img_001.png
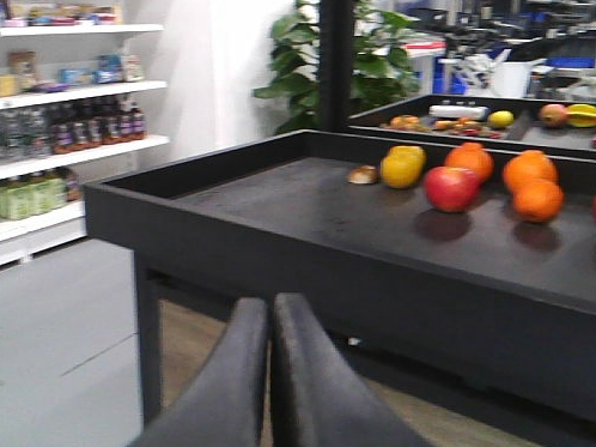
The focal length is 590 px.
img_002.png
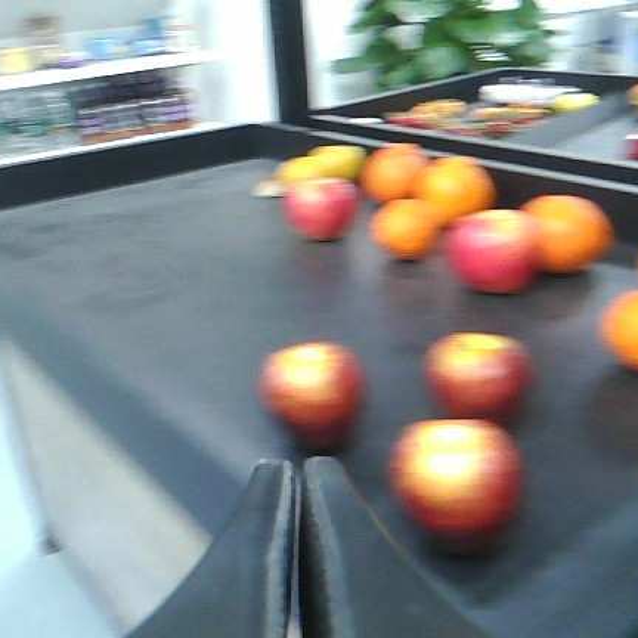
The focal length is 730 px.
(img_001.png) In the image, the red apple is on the right.
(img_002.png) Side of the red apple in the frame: right.
